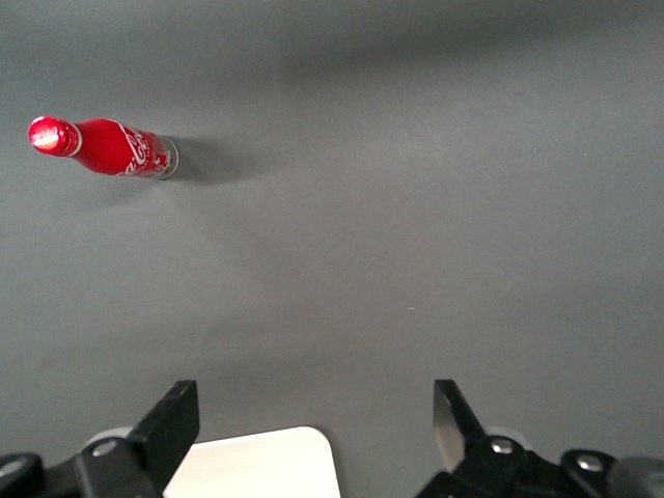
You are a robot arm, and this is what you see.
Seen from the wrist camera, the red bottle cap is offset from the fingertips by 0.205 m to the left.
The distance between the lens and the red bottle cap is 0.302 m.
